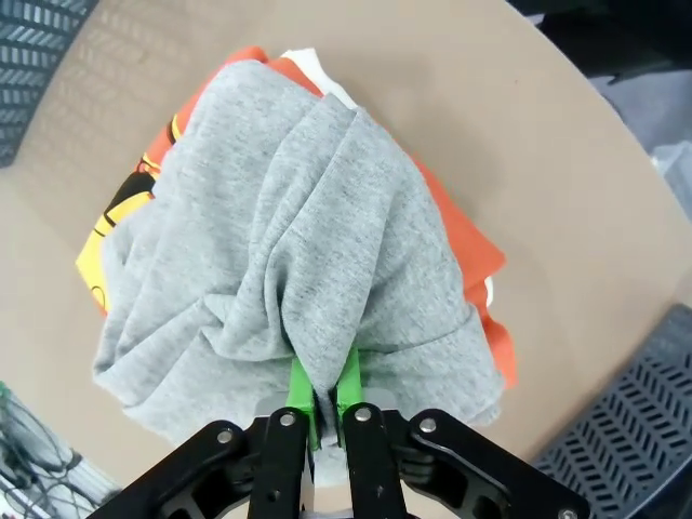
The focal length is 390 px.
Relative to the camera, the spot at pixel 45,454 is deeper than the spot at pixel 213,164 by 16.2 inches.
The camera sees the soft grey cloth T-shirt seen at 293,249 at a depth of 4.7 inches.
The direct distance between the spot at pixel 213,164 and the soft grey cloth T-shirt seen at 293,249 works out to 1.7 inches.
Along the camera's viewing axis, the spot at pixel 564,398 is 11.6 inches out.
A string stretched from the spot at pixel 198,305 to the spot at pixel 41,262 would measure 10.5 inches.
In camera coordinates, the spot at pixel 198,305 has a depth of 5.4 inches.
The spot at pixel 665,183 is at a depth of 9.4 inches.
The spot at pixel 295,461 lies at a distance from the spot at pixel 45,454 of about 31.5 inches.
